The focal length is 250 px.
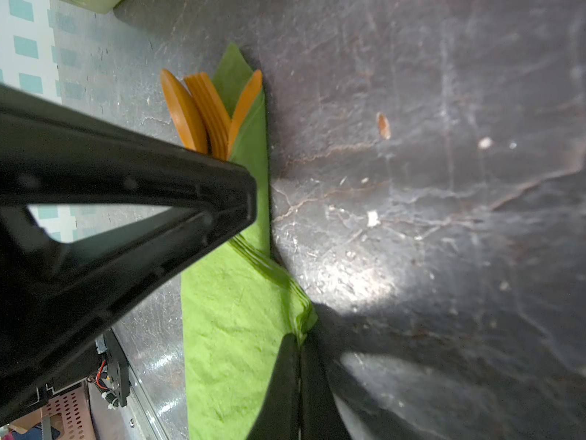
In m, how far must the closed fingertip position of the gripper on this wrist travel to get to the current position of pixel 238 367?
0.048

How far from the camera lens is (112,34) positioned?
21.8 cm

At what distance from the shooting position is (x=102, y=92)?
26.5 cm

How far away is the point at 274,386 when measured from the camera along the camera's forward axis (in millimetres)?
70

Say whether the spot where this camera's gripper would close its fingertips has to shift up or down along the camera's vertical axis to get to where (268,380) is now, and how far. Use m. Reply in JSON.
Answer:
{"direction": "down", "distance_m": 0.019}

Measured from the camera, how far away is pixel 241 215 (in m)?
0.076

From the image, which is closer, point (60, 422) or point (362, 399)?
point (362, 399)

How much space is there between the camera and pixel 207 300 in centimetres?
14.2

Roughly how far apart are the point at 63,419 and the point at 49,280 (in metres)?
0.873

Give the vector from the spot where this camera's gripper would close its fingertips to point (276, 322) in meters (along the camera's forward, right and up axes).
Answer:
(0.010, -0.009, 0.007)

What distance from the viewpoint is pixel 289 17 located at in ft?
0.278

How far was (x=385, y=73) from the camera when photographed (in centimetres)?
6.5

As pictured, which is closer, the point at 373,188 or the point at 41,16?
the point at 373,188

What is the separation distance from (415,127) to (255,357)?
111mm

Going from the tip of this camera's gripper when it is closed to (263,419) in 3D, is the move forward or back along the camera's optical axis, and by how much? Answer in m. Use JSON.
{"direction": "back", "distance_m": 0.035}

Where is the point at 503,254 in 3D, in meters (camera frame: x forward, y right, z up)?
(0.054, 0.047, -0.007)

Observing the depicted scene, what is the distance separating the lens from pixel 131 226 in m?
0.080

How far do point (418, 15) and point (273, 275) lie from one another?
0.092 metres

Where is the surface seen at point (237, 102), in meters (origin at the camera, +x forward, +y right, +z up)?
(0.100, -0.022, 0.045)

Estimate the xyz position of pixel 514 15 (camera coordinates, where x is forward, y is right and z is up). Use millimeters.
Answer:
(47, 45, 39)

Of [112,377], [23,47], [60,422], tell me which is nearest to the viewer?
[112,377]

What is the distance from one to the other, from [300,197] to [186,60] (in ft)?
0.351

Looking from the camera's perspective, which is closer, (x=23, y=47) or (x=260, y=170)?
(x=260, y=170)

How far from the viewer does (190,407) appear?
17.0cm

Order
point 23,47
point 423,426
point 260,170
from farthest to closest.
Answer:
point 23,47 > point 260,170 > point 423,426

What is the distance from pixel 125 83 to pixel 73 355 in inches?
8.72

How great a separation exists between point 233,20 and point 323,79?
5.8cm
